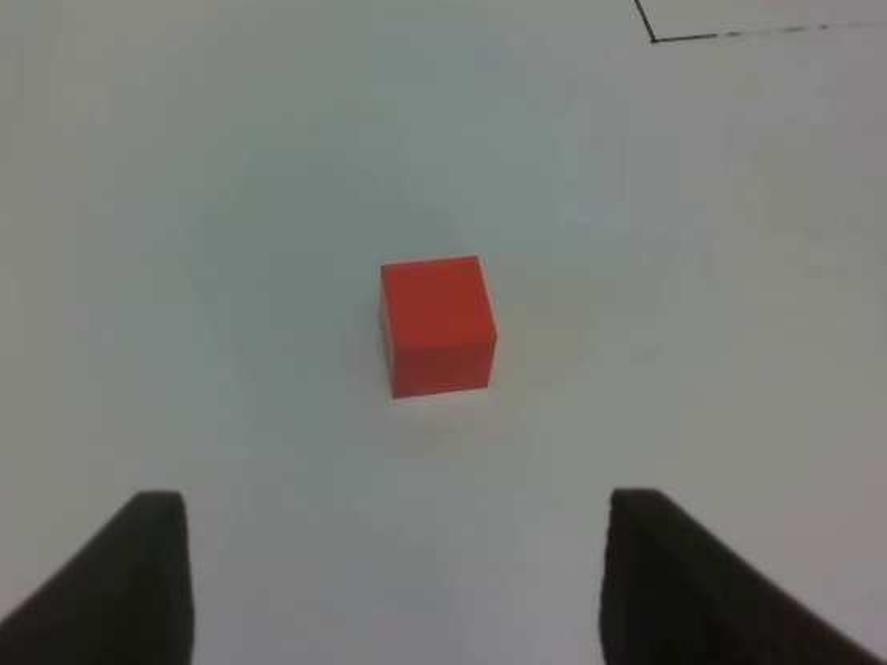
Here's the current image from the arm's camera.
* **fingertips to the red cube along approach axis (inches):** 8.5
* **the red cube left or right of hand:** right
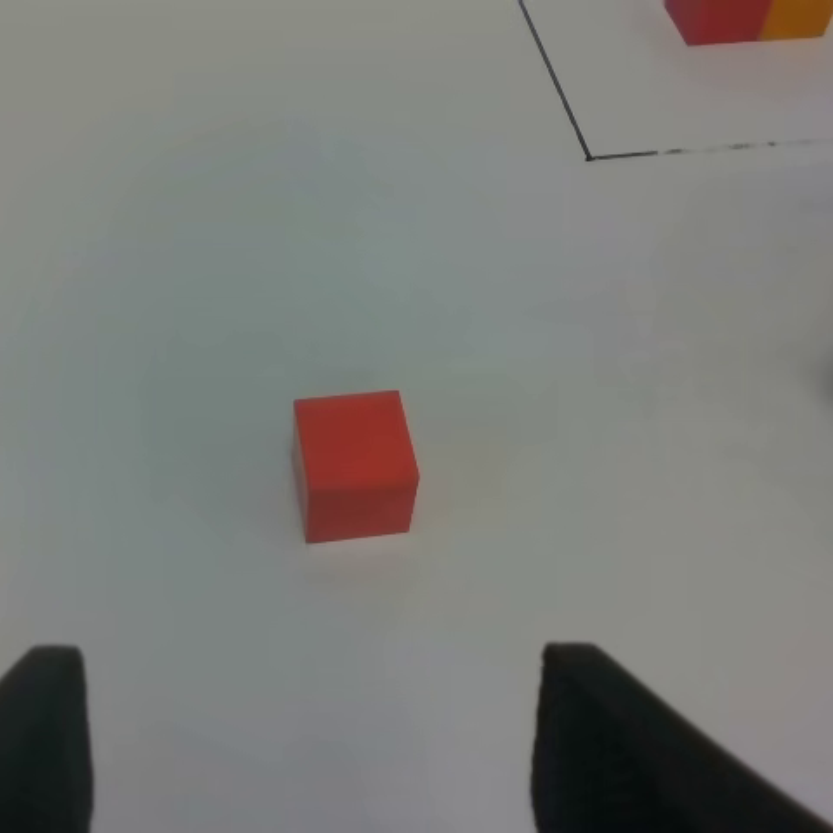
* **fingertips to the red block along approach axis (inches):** 8.5
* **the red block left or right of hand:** right
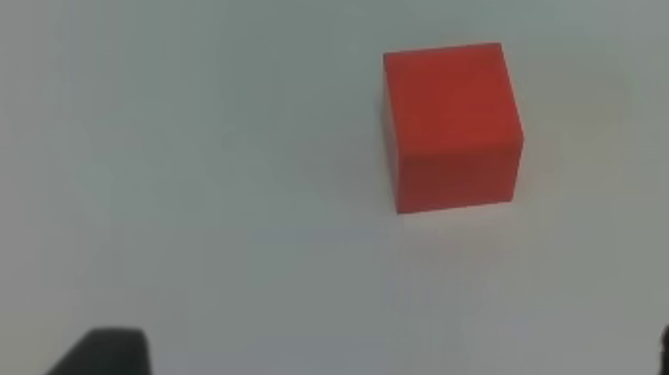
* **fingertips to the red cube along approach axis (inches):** 8.5
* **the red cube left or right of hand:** right
